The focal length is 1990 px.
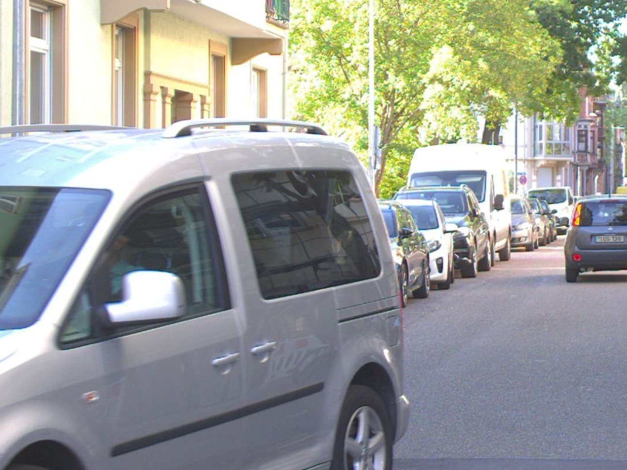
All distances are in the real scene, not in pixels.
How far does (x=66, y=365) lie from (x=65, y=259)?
76.8 inches

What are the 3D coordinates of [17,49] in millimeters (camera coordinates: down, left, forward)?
(-2218, 3564, 24156)

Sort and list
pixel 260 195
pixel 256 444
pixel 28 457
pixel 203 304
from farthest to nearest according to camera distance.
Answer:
pixel 260 195, pixel 256 444, pixel 203 304, pixel 28 457

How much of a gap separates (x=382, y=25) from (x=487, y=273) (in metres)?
22.8

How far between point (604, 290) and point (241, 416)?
23501mm

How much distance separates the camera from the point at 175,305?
8.03m

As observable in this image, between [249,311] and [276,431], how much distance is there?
0.57m

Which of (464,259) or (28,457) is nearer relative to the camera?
(28,457)

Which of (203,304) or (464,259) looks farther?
(464,259)

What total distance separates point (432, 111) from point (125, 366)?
52494 mm

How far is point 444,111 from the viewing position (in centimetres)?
5933

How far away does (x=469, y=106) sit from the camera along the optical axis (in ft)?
212

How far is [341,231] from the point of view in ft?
29.1

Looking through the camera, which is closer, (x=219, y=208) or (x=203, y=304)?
(x=203, y=304)

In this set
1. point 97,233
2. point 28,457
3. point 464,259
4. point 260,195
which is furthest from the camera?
point 464,259

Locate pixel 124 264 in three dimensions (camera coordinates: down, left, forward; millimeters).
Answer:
(119, 771, 8145)

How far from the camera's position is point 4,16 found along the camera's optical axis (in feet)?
76.8

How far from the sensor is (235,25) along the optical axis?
3460cm

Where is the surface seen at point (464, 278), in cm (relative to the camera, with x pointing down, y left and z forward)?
(71, -246, 3238)

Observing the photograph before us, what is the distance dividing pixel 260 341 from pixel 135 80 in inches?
883

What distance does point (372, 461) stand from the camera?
9078 mm

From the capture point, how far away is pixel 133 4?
28.4 meters

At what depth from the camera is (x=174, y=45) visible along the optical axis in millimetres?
31279
